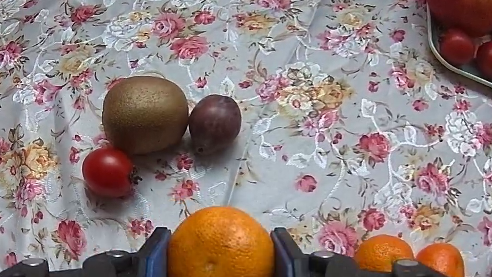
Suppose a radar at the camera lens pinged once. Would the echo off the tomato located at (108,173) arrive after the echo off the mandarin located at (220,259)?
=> yes
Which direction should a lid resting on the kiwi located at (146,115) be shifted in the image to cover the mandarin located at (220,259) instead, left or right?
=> right
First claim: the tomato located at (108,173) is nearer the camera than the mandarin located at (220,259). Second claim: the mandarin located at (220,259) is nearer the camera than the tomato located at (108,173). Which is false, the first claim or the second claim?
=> the first claim
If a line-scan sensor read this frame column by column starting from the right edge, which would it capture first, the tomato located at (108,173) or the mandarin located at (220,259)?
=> the mandarin
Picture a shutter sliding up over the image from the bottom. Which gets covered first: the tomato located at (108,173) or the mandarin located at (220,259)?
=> the mandarin
